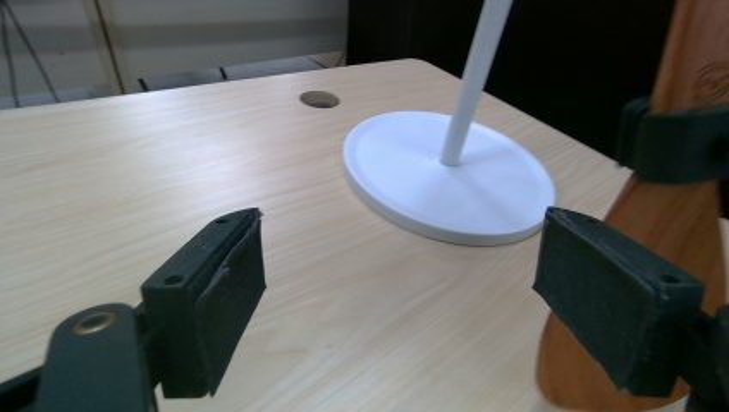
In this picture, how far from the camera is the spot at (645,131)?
Depth: 11.7 cm.
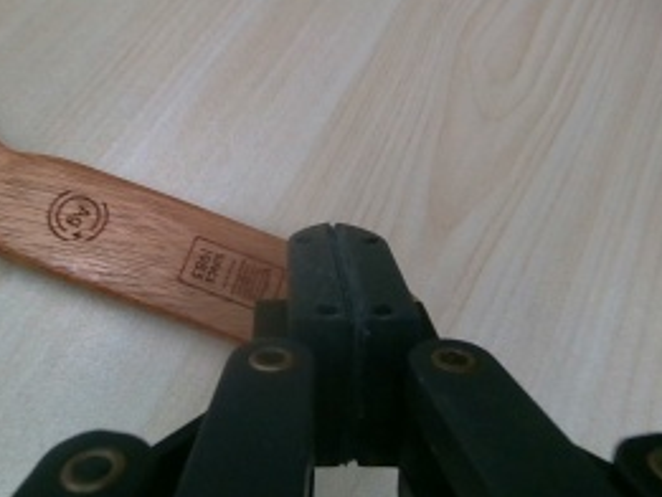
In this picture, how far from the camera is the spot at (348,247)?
Depth: 9.2 cm.
